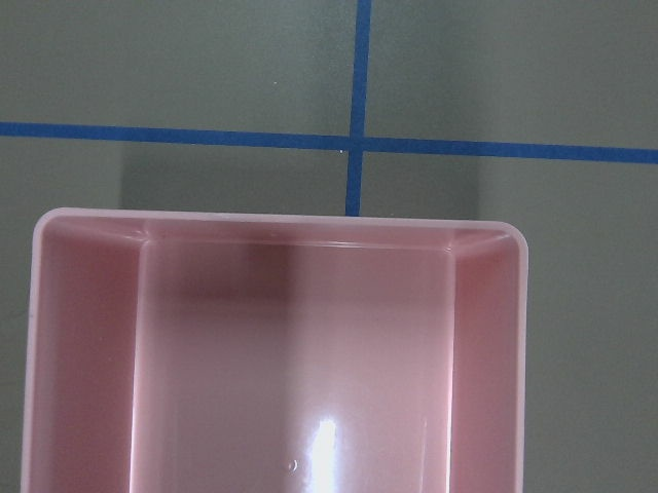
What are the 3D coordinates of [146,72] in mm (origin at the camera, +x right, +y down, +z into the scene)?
(-133, -125, 344)

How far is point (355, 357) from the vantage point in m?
0.33

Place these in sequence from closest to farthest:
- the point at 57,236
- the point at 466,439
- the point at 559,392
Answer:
the point at 57,236 < the point at 466,439 < the point at 559,392

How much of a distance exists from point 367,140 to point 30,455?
27.3cm

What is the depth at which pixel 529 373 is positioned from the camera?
333 mm

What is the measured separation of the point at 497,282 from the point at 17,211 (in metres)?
0.33

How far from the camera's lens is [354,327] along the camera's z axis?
0.33m

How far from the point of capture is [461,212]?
13.24 inches

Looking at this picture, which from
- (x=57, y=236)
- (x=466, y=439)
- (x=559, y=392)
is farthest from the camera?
(x=559, y=392)

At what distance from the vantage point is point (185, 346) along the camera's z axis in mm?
336

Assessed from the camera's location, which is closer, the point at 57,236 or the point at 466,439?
the point at 57,236

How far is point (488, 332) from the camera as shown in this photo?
276mm

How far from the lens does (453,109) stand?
1.108ft

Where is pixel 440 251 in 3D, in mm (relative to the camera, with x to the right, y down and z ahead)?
(77, 4, 333)

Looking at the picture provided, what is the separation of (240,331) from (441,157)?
0.618 feet

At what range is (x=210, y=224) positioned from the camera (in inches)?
10.11

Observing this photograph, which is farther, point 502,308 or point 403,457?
point 403,457

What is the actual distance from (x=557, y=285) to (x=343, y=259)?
0.496ft

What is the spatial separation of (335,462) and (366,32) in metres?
0.31

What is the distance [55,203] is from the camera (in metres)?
0.34

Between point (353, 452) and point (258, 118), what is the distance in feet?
0.81

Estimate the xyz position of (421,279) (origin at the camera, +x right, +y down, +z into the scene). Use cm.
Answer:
(6.4, 2.5, 33.3)
